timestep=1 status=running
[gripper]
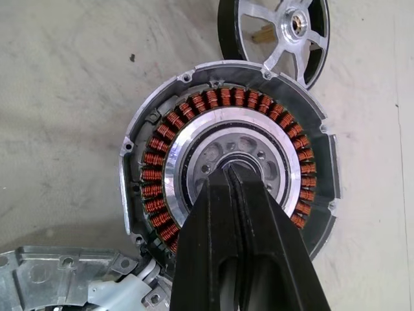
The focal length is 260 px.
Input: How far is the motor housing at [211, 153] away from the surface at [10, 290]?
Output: It comes to 3.3 in.
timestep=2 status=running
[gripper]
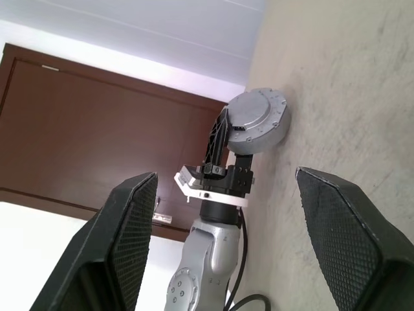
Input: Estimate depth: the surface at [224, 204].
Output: 11.1 in, roughly.
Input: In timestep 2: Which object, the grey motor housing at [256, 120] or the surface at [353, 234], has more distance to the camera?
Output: The farther one is the grey motor housing at [256, 120].
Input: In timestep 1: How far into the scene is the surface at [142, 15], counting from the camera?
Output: Roughly 4.4 in.
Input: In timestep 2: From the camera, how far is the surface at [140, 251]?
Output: It's 3.0 in away.
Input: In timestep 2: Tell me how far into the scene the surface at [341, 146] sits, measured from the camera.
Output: Roughly 7.4 in.
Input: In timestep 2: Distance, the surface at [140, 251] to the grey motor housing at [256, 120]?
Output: They're about 9.0 in apart.
